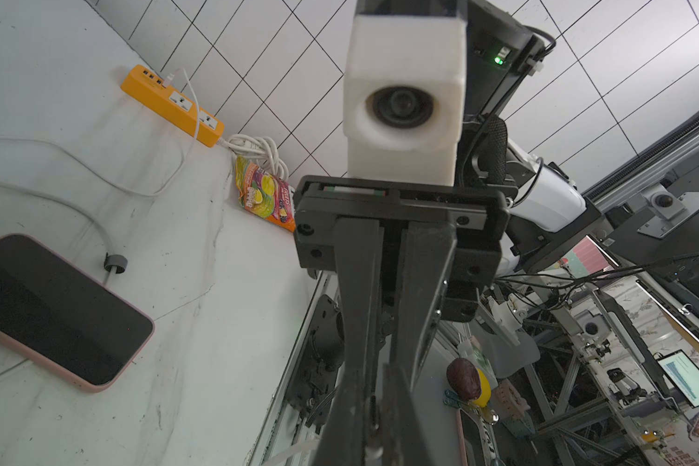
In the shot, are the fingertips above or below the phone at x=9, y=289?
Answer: below
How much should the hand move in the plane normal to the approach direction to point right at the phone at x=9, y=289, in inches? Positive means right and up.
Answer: -11.8, -3.7
